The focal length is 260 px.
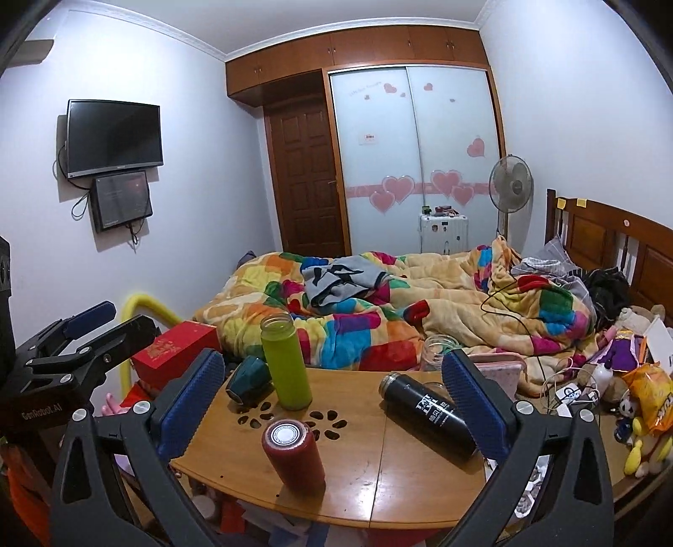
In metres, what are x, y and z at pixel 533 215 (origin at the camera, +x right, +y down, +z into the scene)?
(1.526, -0.483, 1.473)

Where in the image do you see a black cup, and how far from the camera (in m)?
(427, 414), 0.334 m

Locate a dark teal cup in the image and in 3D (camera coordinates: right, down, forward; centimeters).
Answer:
(248, 381), at (-15.7, 19.4, 45.4)

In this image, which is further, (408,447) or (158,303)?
(158,303)

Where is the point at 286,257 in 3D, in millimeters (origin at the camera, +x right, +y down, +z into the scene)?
(-233, -117, 1361)

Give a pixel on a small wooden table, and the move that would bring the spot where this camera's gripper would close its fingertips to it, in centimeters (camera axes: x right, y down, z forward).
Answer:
(390, 483), offset (8.3, 25.1, 14.6)

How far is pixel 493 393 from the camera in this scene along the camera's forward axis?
0.268 ft

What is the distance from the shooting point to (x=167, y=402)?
0.257ft

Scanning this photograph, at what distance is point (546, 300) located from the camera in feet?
2.01

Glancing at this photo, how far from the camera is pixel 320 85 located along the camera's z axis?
7.026 feet

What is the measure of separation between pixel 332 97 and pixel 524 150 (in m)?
1.68

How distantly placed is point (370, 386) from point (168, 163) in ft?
6.03

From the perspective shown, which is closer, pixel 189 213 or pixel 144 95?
pixel 144 95

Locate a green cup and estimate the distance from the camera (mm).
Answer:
(285, 362), 401 mm

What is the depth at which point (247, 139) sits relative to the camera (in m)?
2.46

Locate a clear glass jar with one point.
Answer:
(440, 352)

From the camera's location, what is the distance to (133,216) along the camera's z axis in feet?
3.67

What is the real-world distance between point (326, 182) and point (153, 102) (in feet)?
6.58

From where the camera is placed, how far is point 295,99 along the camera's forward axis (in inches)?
97.07

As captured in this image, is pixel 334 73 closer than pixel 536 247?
No

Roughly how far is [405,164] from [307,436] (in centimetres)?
224.3

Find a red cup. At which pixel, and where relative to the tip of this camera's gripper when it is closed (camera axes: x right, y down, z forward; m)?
[294, 458], offset (-0.040, 0.156, 0.100)

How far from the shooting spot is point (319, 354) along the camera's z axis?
72.1 cm
